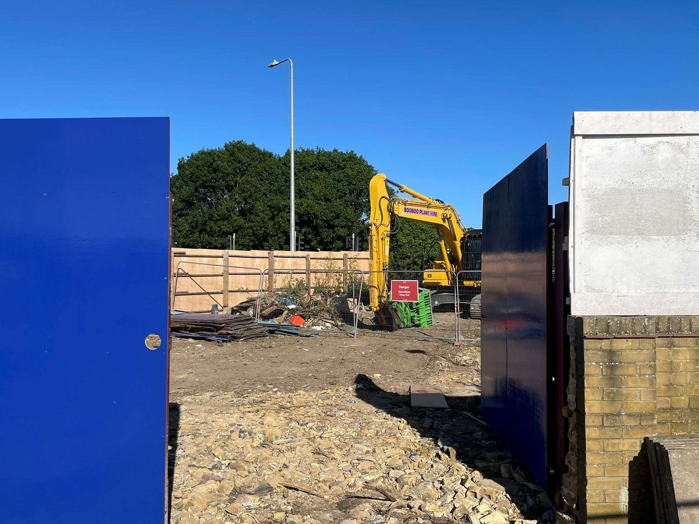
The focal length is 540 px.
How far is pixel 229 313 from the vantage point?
19.5 meters

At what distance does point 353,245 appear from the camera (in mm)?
29375

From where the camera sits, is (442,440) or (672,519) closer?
(672,519)

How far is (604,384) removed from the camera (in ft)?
11.4

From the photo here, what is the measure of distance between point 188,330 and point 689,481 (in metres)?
12.3

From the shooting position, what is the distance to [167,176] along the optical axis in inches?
119

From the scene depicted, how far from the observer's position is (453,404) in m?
7.54

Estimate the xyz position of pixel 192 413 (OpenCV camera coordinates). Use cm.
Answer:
(-199, 192, 690)

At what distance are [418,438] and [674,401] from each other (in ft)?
9.37

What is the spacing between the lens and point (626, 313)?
357 cm

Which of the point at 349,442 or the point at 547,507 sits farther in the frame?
the point at 349,442

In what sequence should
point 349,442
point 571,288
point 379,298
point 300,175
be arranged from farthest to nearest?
point 300,175
point 379,298
point 349,442
point 571,288

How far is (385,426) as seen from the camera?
6273mm

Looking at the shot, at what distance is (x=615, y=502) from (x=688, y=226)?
186 cm

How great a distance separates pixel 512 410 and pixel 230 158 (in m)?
38.8

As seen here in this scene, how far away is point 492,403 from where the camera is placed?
6.13 m

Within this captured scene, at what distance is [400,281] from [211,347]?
206 inches

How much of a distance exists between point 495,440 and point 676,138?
3.50m

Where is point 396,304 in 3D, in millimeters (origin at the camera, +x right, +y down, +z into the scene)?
(1453, 1308, 16656)

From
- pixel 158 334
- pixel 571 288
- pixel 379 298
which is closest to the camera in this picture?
pixel 158 334

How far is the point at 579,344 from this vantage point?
354 centimetres

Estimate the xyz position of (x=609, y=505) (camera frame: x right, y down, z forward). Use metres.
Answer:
(1.65, 1.55, 3.45)

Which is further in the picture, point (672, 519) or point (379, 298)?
point (379, 298)
